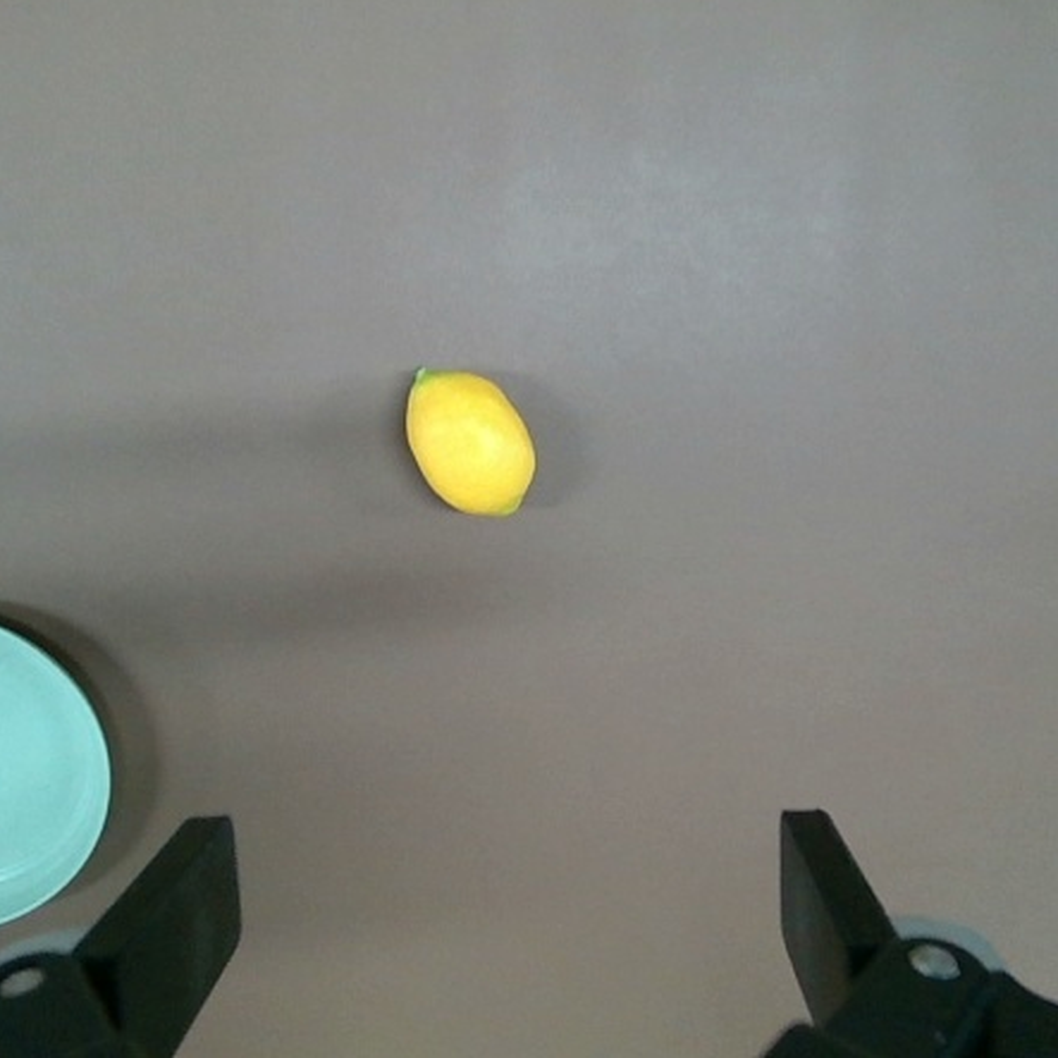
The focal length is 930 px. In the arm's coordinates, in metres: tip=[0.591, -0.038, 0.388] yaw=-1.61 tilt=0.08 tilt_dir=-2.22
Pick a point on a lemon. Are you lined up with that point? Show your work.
Lemon: at (466, 435)
Where the gripper would land: (504, 498)
Gap right in the image: about -0.019 m
Gap up in the image: about 0.035 m
Image right, in the arm's axes = (cos(yaw), sin(yaw)) = (cos(-1.61), sin(-1.61)) = (-0.039, -0.999)
Image up, in the arm's axes = (-sin(yaw), cos(yaw)) = (0.999, -0.039)
Move = gap right * image right + gap up * image up = -0.019 * (-0.039, -0.999) + 0.035 * (0.999, -0.039) = (0.036, 0.018) m
Goal = tip + move = (0.591, -0.038) + (0.036, 0.018) = (0.627, -0.020) m
Distance to move = sqrt(0.036^2 + 0.018^2) = 0.040 m
Lined up (within 0.02 m)? 0.040 >= 0.02, so no
